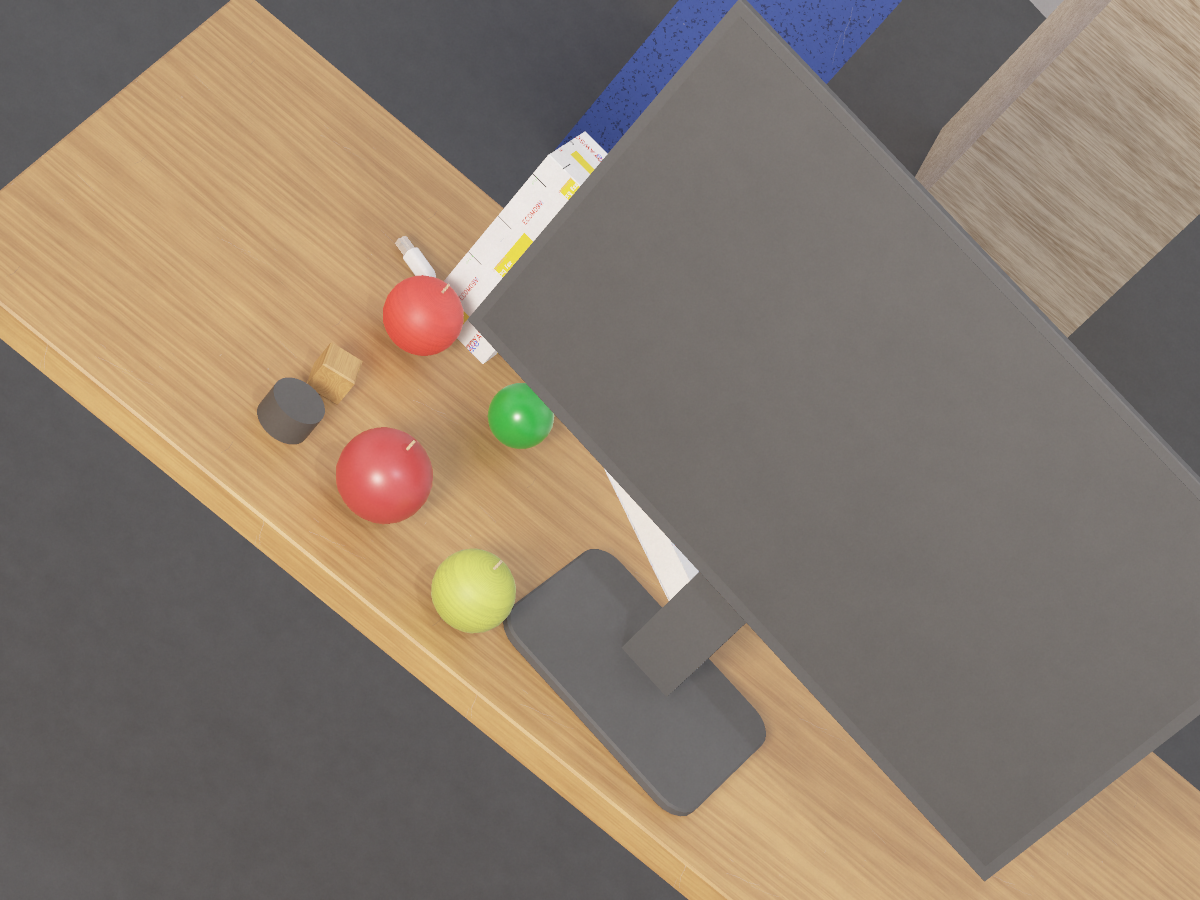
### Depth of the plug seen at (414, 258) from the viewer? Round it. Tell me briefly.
From where the picture was taken, the plug seen at (414, 258) is about 8 ft away.

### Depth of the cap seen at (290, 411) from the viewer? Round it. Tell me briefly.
From where the picture was taken, the cap seen at (290, 411) is about 7 ft away.

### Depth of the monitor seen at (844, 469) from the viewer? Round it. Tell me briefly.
From where the picture was taken, the monitor seen at (844, 469) is about 7 ft away.

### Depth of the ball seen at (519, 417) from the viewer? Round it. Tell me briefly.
From where the picture was taken, the ball seen at (519, 417) is about 7 ft away.

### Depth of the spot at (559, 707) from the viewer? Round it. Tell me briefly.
From where the picture was taken, the spot at (559, 707) is about 7 ft away.

